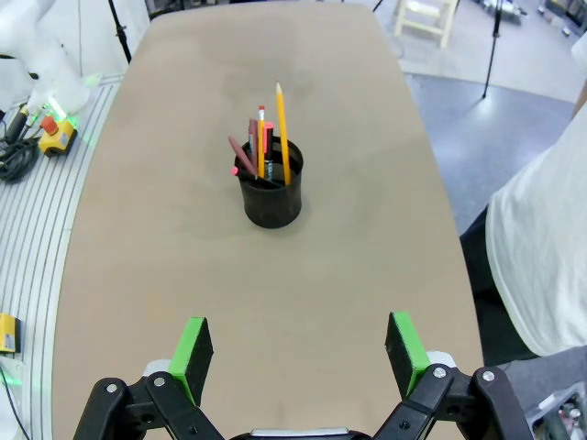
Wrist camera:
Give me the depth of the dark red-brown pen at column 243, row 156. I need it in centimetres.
38.2 centimetres

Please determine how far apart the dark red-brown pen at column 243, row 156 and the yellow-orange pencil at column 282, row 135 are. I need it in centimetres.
5.3 centimetres

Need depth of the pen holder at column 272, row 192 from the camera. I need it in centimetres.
38.0 centimetres

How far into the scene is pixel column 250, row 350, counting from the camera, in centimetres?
38.8 centimetres

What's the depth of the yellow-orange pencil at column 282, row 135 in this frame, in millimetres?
383 millimetres

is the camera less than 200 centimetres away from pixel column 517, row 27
no

